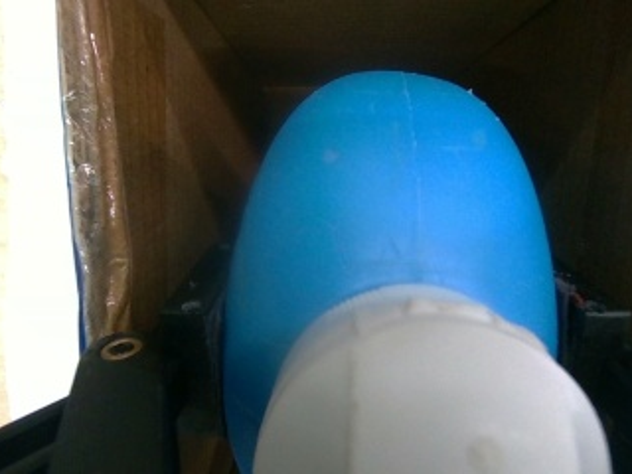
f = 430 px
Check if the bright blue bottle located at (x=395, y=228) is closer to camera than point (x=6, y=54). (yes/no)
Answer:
Yes.
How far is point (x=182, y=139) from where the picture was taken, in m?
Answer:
0.098 metres.
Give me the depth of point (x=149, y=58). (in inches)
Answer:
3.1 inches, roughly.
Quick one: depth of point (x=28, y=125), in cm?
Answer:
Estimated at 23.7 centimetres.
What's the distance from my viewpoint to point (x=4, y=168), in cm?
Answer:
Roughly 24.3 centimetres from the viewpoint.
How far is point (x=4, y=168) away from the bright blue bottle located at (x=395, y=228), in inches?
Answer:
Estimated: 10.2 inches.
